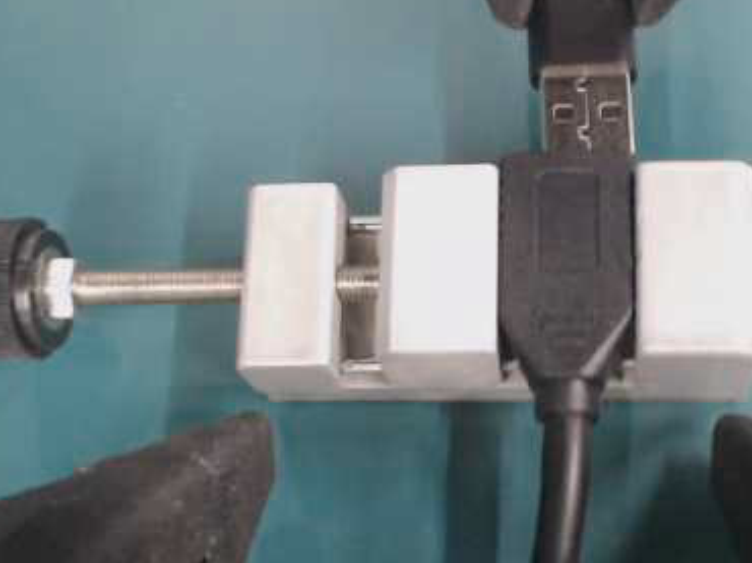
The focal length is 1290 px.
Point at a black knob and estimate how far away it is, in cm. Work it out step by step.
Position in the image: (5, 257)
Edge pixels: (10, 220), (14, 359)
Apparent span = √((14 - 10)² + (359 - 220)²) = 139 px
Physical span ≈ 1.9 cm
Depth = focal length · physical span / apparent span = 1290 · 1.9 / 139 = 17.6 cm
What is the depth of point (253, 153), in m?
0.200
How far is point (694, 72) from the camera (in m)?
0.195
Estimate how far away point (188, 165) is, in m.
0.200
